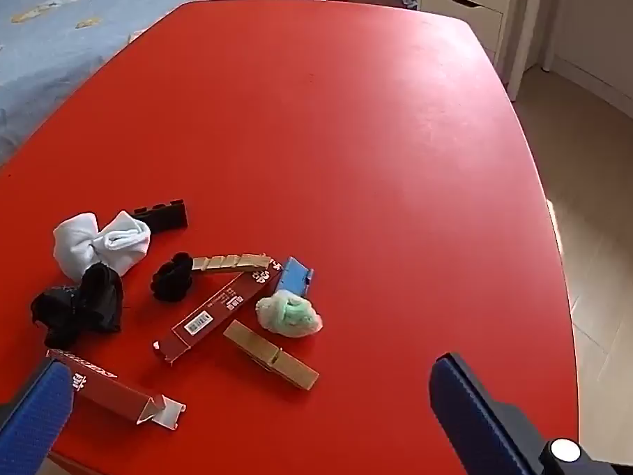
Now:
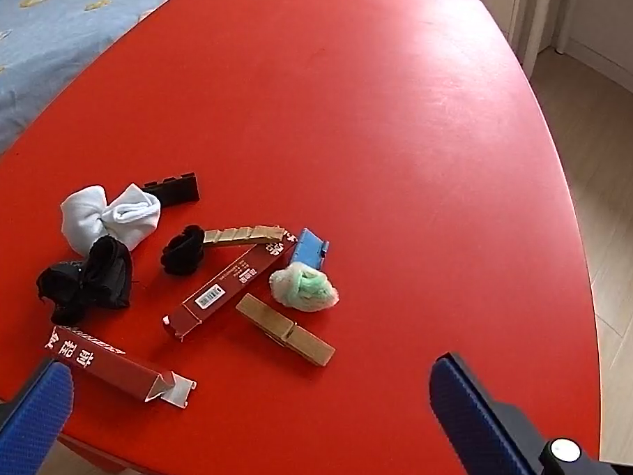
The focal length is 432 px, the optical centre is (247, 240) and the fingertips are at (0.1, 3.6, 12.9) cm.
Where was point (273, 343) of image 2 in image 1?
[260, 368]
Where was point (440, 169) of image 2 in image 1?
[425, 196]
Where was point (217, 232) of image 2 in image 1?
[205, 260]
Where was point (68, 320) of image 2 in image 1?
[61, 344]
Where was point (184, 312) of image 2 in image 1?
[173, 338]
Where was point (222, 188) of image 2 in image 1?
[210, 215]
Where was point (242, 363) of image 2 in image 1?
[230, 387]
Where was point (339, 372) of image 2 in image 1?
[324, 395]
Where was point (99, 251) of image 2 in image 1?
[91, 278]
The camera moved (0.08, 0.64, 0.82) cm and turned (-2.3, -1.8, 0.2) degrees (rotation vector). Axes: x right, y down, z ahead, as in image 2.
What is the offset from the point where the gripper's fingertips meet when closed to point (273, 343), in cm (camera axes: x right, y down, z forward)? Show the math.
In image 1: (260, 368)
Lens distortion: small
Corrected for the turn = (260, 368) rotated by (2.3, 1.8, -0.2) degrees = (274, 349)
Disparity in y = 349 - 343 = 6 px, too small to triangulate
Depth ~ 23.5 cm
Right of the camera = (x - centre x) * depth / focal length = (273 - 247) * 23.5 / 432 = 1.4 cm
Down from the camera = (y - centre y) * depth / focal length = (343 - 240) * 23.5 / 432 = 5.6 cm
Offset = (right, down, depth) - fingertips = (1.4, 5.6, 23.5) - (0.1, 3.6, 12.9) = (1.3, 2.0, 10.6) cm
Is that point where the fingertips would close? no
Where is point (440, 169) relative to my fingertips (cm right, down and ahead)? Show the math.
In image 1: (425, 196)
Lens distortion: too large to triangulate
Depth ~ 30.8 cm
Right of the camera ~ 15.0 cm
Down from the camera ~ -5.5 cm
Offset = (right, down, depth) - fingertips = (15.0, -5.5, 30.8) - (0.1, 3.6, 12.9) = (14.9, -9.1, 17.9) cm
Is that point where the fingertips would close? no
